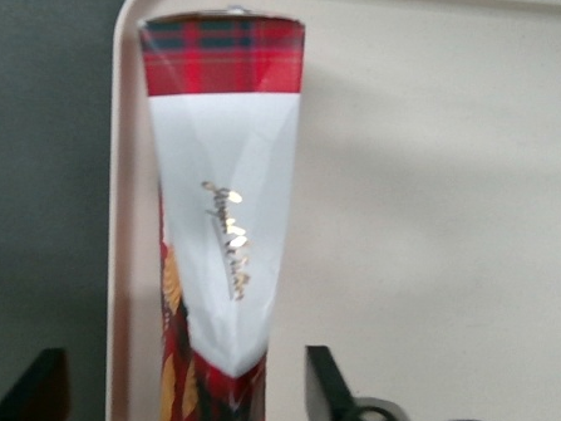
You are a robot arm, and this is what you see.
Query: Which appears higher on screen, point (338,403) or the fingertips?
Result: In the image, the fingertips appear higher than point (338,403).
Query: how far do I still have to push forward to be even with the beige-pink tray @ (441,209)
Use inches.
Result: Measured along the approach axis, the fingertips are short of the beige-pink tray @ (441,209) by 3.3 in.
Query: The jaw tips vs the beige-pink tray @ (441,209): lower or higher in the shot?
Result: In the shot, the jaw tips appear lower than the beige-pink tray @ (441,209).
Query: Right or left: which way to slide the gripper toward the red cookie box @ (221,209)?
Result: The lateral correction needed for the red cookie box @ (221,209) is to the right.
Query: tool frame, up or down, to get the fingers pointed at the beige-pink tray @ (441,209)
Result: In the gripper's frame, the vertical direction toward the beige-pink tray @ (441,209) is up.
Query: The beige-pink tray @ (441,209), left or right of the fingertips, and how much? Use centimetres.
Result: The TCP must translate sideways to align with the beige-pink tray @ (441,209), by 12.3 cm right.
